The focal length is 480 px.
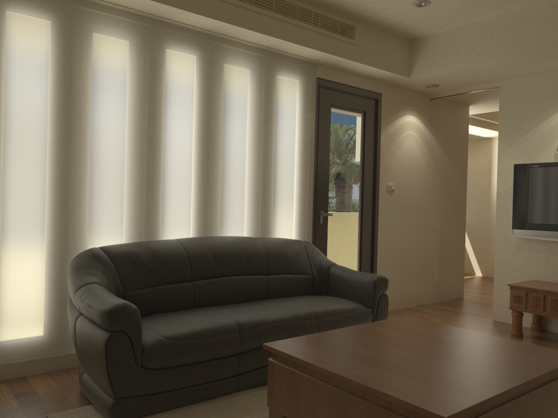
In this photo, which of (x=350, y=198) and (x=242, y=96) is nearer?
(x=242, y=96)

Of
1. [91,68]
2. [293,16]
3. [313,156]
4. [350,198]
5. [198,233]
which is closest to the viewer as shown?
[91,68]

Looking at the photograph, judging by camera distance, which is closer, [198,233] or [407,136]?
[198,233]

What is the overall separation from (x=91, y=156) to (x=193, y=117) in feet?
2.91

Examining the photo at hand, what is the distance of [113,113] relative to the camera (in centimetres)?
352

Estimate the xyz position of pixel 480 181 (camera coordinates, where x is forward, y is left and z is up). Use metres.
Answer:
(8.82, -3.68, 0.50)

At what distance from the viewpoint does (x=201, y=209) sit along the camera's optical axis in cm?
400

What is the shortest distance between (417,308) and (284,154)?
104 inches

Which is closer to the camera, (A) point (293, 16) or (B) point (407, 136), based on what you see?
(A) point (293, 16)

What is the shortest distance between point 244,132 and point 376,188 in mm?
1843

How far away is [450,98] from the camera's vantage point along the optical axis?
614 centimetres

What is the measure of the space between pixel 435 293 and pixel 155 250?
4.05 meters

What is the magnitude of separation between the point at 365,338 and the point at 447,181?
13.7 feet

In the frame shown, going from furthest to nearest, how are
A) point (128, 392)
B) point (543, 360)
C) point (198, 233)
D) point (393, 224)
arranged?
1. point (393, 224)
2. point (198, 233)
3. point (128, 392)
4. point (543, 360)

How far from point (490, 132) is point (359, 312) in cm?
563

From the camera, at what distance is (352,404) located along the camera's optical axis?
6.56ft

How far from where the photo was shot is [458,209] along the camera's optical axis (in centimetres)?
642

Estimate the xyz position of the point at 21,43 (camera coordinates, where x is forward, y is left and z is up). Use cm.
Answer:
(314, 167, 108)

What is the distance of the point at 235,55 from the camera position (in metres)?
4.17

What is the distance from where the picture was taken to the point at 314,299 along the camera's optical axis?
147 inches

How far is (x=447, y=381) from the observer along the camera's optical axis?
6.53ft

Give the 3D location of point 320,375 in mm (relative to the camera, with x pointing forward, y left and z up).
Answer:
(2170, -187, -748)

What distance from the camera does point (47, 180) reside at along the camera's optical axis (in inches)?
128
